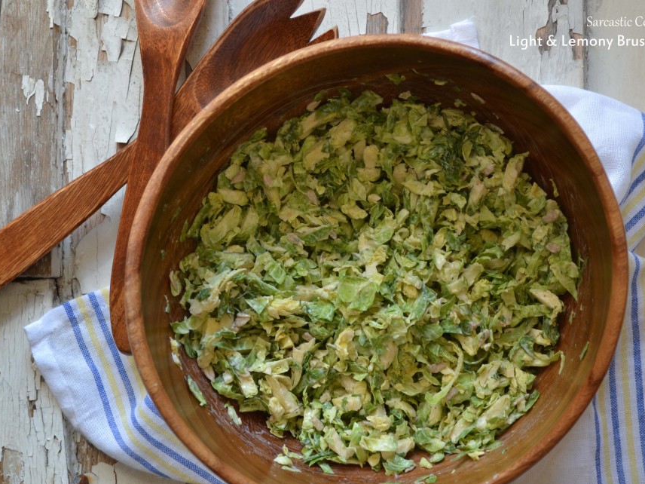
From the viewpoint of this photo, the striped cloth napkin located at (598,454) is 55.7 cm away.
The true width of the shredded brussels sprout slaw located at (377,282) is 22.8 cm.
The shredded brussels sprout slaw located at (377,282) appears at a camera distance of 52.0 cm.
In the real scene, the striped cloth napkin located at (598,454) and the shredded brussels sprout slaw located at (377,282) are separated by 17.3 cm, point to point.
